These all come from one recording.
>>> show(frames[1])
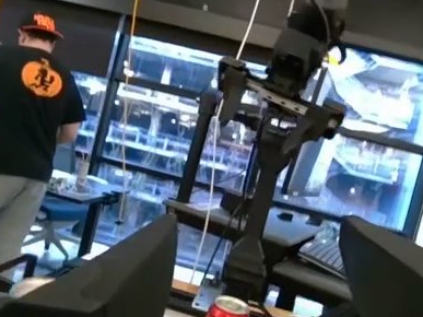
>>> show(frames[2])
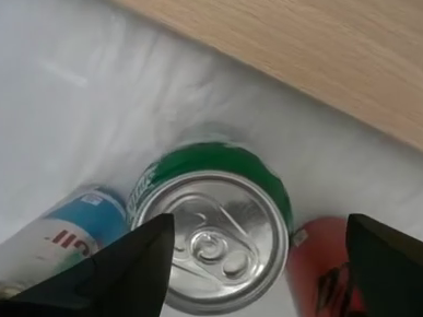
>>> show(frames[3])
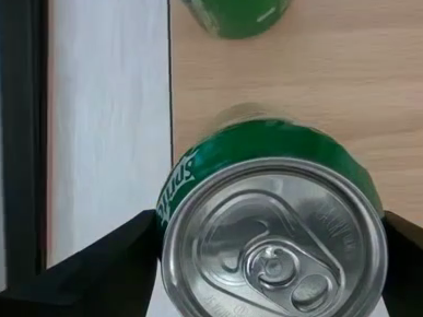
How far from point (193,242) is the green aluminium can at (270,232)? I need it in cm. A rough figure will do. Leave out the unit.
2

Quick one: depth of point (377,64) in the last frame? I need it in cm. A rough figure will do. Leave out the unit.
20

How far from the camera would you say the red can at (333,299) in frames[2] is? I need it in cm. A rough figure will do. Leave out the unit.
16

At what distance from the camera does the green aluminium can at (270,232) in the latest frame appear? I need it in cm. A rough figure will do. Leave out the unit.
9

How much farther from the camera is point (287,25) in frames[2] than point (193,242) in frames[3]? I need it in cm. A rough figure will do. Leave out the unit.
9

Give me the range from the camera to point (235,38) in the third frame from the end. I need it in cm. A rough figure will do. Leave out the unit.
320

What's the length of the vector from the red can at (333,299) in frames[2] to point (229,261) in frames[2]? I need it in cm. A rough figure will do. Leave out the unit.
7

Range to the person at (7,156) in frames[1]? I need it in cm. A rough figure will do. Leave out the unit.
153

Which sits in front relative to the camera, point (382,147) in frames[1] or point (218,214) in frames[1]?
point (218,214) in frames[1]

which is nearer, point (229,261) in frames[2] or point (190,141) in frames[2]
point (229,261) in frames[2]

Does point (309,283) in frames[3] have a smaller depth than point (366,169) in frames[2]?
yes

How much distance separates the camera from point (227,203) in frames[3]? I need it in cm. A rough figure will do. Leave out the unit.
9

